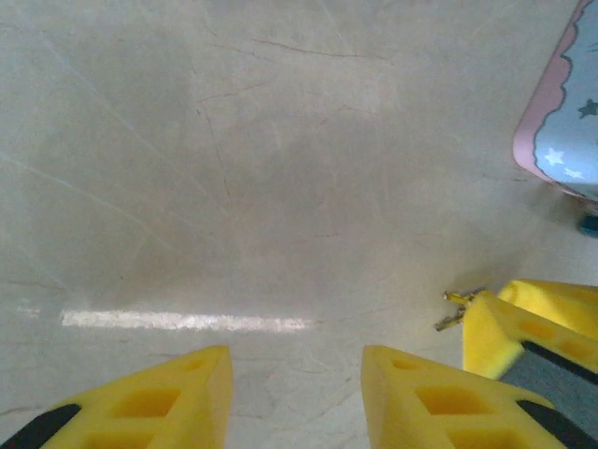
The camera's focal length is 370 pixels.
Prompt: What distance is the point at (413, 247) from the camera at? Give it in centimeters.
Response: 14.2 centimeters

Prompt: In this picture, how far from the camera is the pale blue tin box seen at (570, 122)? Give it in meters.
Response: 0.125 meters

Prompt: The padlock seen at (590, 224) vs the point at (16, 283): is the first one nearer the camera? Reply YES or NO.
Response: NO

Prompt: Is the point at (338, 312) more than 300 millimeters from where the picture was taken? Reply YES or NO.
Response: NO

